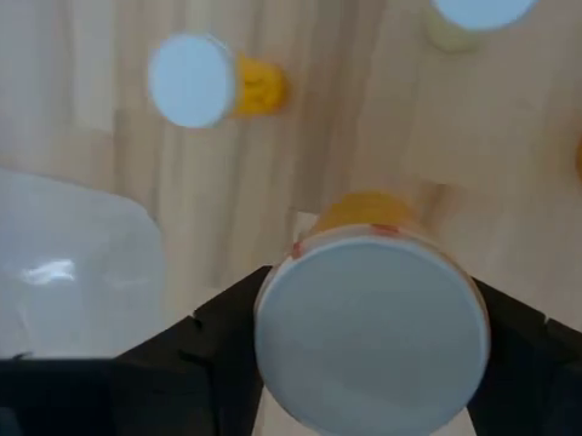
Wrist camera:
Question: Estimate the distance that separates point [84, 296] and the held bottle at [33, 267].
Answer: 3.4 cm

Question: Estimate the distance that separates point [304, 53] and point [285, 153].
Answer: 4.2 cm

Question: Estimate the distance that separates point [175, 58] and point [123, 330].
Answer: 17.3 cm

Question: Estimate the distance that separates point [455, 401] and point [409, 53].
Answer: 12.9 cm

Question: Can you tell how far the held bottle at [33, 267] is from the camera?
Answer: 23.6 cm

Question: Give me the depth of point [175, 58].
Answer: 11.3 cm

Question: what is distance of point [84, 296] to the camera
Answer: 23.2 cm

